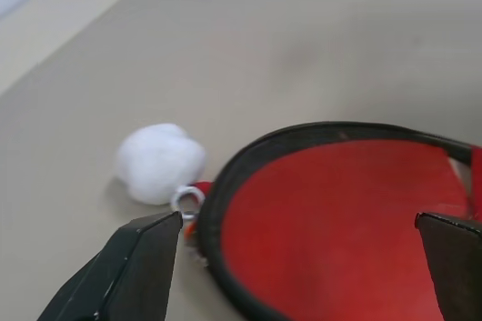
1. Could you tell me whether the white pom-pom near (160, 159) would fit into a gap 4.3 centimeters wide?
No
